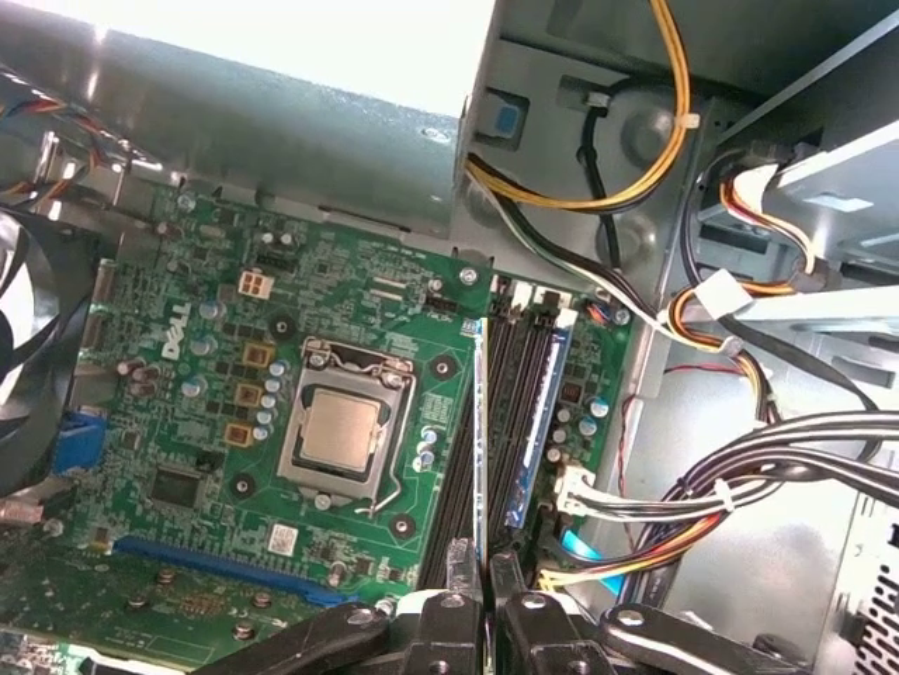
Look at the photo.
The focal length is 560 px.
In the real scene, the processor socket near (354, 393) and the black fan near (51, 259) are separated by 12.3 centimetres, point to point.
